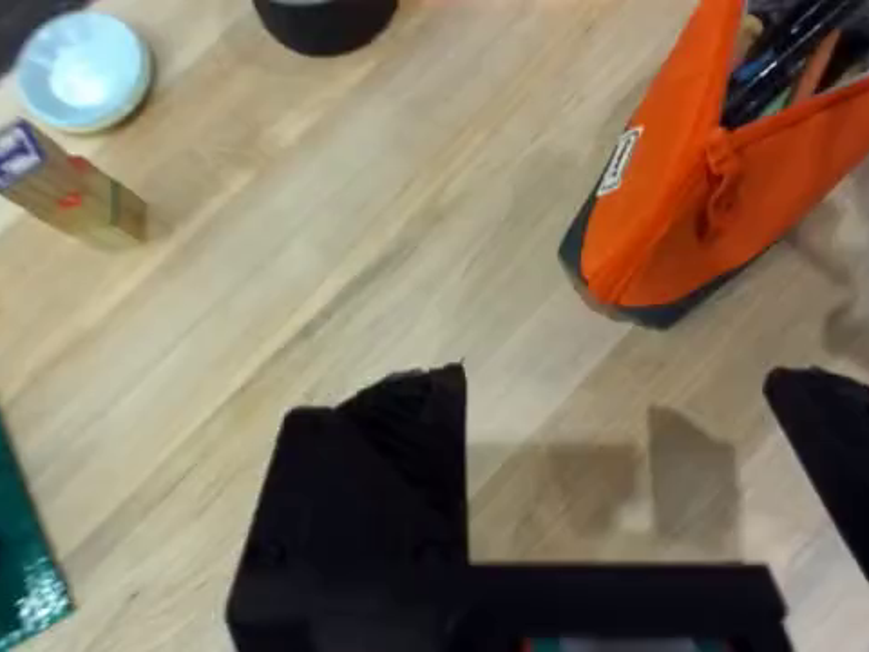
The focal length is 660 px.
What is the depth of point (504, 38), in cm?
41.3
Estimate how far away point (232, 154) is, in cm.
40.7
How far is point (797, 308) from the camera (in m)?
0.364
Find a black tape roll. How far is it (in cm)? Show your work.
Pixel: (321, 28)
Edges: (267, 28), (384, 28)
Size in pixels = 384 - 267 = 117 px
True size ~ 7.2 cm
Depth = focal length * true size / size in pixels = 660 * 7.2 / 117 = 40.6 cm
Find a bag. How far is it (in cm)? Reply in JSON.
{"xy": [708, 189], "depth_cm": 29.4}
